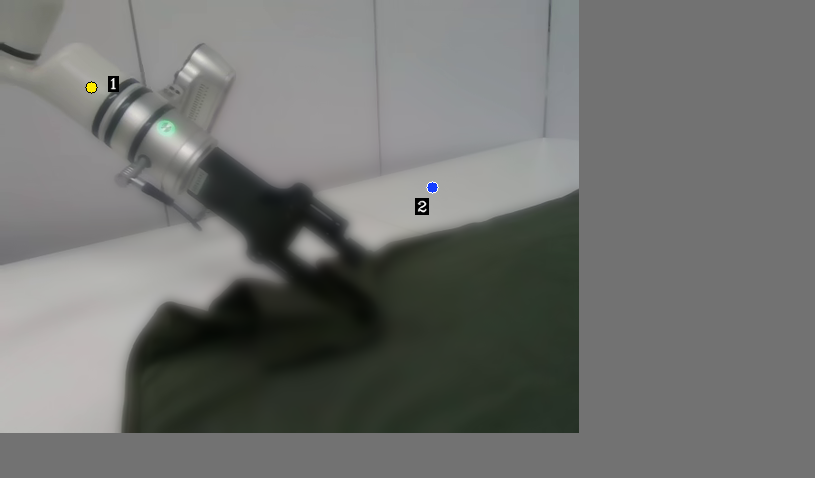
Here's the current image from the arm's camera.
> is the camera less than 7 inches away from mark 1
No
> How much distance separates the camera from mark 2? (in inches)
34.6 inches
